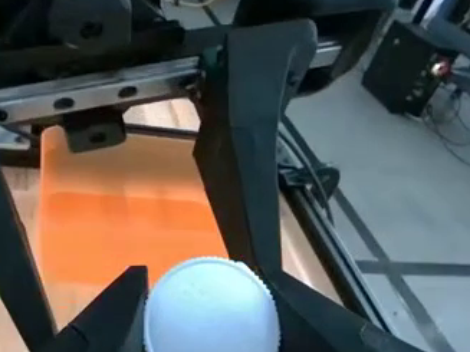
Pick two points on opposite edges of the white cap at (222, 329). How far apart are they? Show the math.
Actual size ≈ 2.5 cm
Edge pixels: (144, 329), (279, 329)
Apparent size = 279 − 144 = 135 px
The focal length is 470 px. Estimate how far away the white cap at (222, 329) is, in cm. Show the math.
Distance = focal length × actual size / apparent size = 470 × 2.5 / 135 = 8.7 cm
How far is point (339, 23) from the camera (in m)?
0.139
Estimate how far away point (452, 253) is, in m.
2.037
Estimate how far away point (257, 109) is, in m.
0.126
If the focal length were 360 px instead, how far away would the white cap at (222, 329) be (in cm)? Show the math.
Distance = focal length × actual size / apparent size = 360 × 2.5 / 135 = 6.7 cm
